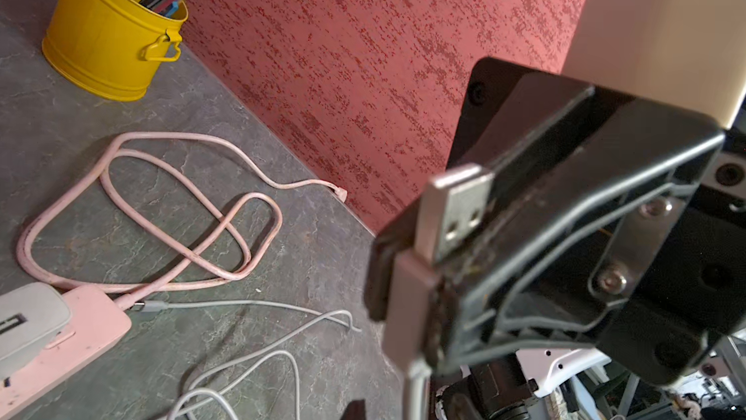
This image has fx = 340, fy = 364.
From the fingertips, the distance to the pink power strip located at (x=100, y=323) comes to 26.0cm.
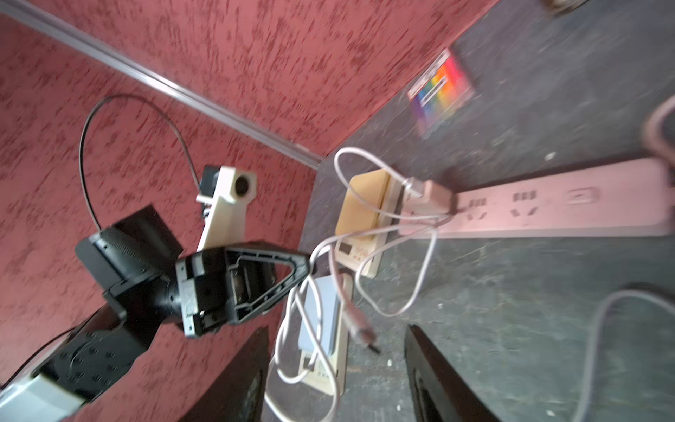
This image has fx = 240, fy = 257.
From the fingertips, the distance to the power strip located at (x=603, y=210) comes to 20.5cm.
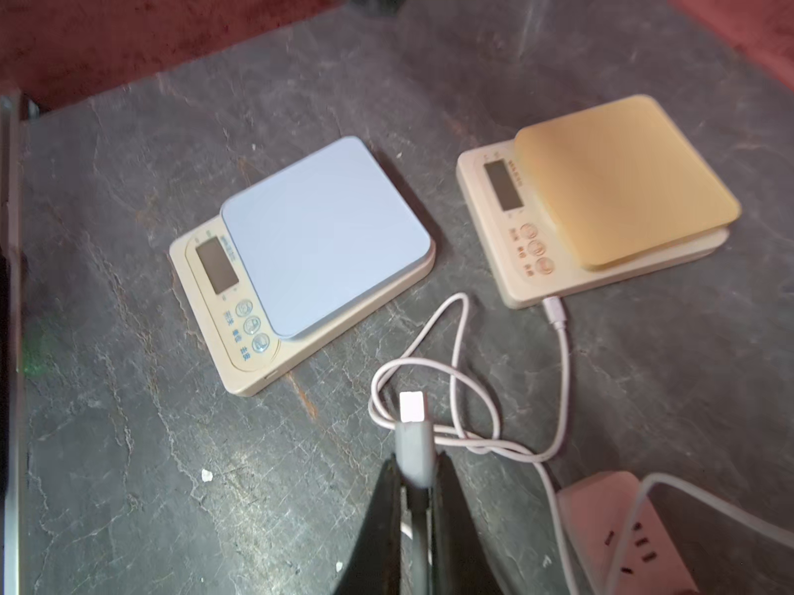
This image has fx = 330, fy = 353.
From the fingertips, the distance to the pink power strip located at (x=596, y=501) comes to 14.6cm.
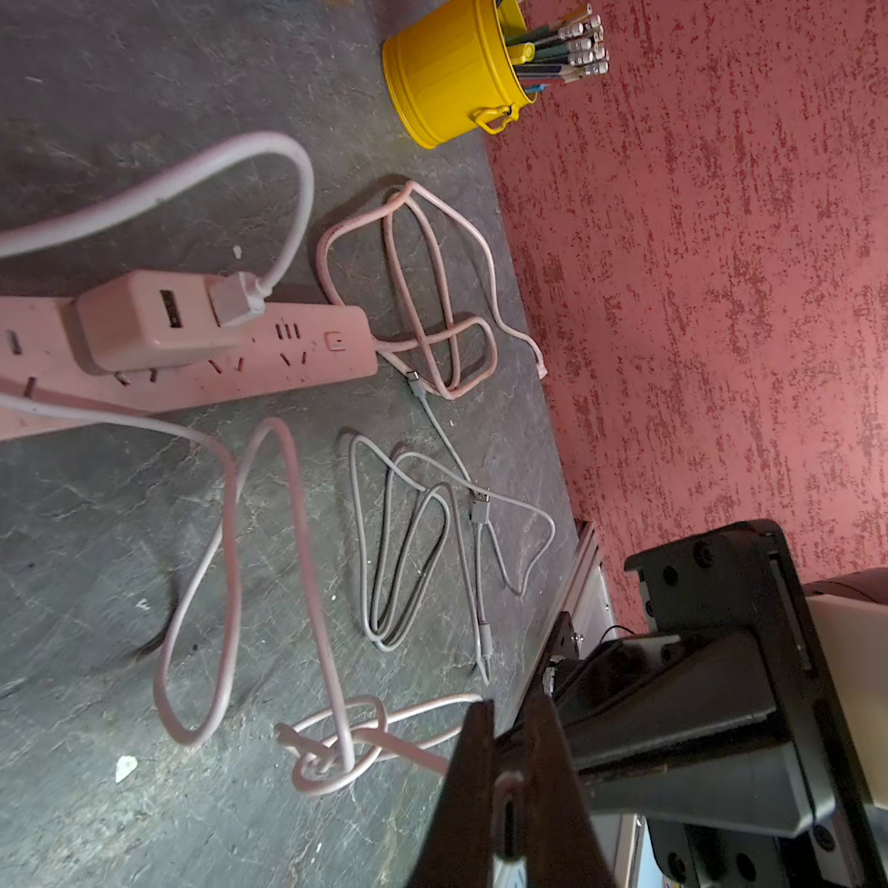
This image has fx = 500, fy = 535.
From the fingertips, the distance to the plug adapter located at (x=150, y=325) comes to 16.4cm.
